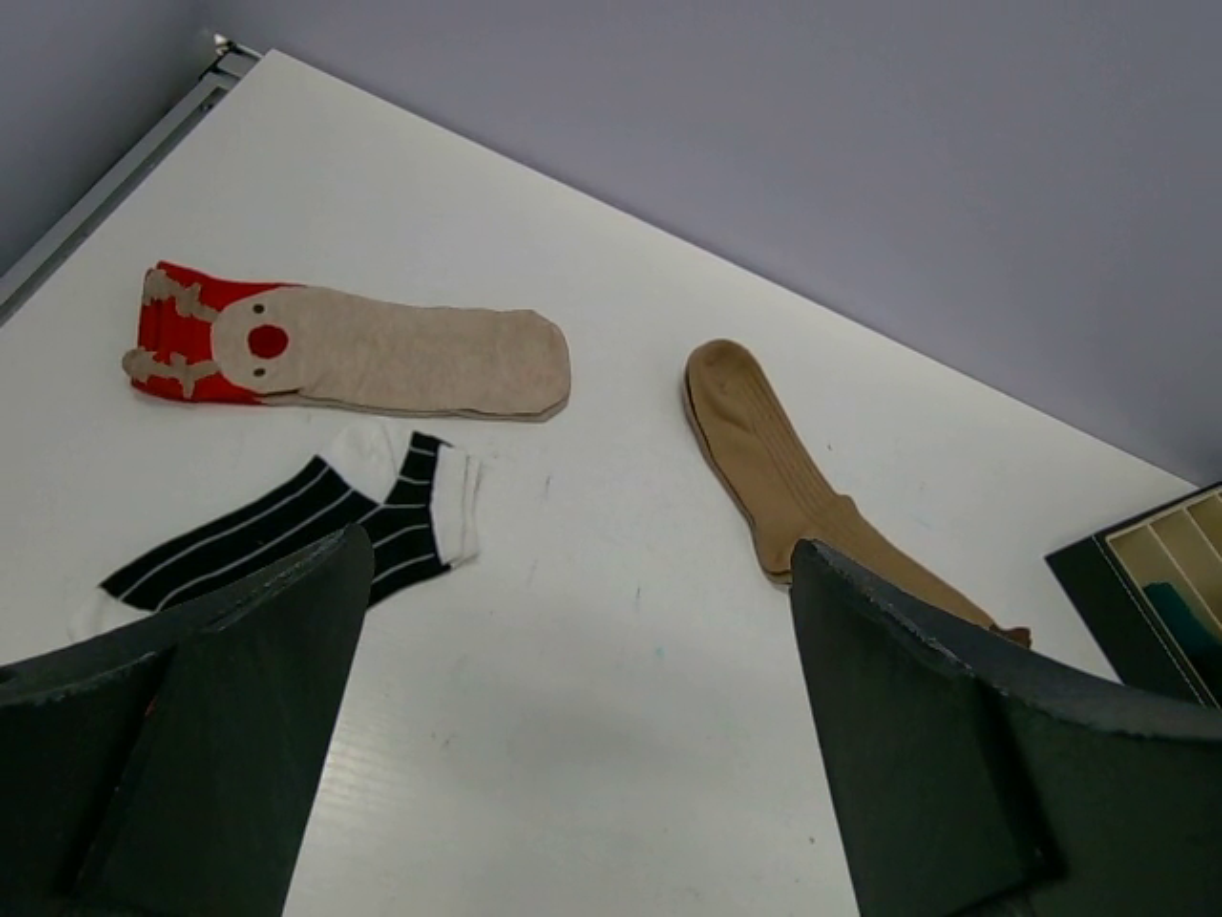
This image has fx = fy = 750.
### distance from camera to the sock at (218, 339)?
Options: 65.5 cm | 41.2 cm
41.2 cm

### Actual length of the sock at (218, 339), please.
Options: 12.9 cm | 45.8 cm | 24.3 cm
24.3 cm

